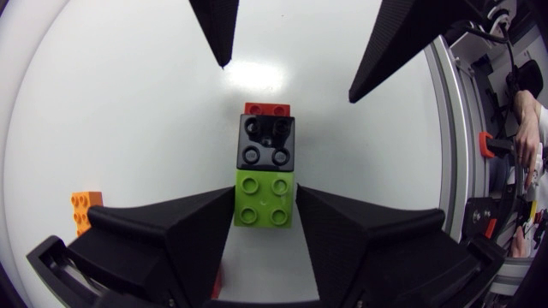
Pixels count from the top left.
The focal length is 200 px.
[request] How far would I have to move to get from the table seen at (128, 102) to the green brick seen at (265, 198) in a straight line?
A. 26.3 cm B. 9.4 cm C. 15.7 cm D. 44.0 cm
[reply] C. 15.7 cm
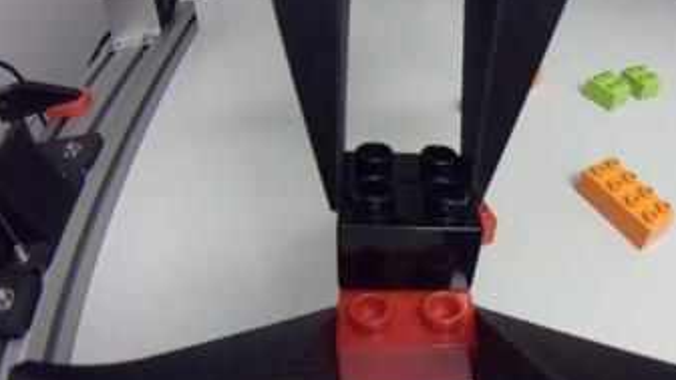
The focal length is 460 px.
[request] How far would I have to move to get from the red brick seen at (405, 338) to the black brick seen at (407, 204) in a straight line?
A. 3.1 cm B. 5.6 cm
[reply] A. 3.1 cm
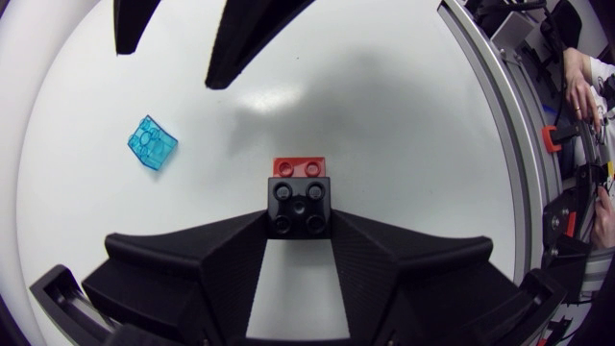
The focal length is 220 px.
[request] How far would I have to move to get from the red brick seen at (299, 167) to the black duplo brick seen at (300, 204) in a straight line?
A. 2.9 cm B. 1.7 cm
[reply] A. 2.9 cm
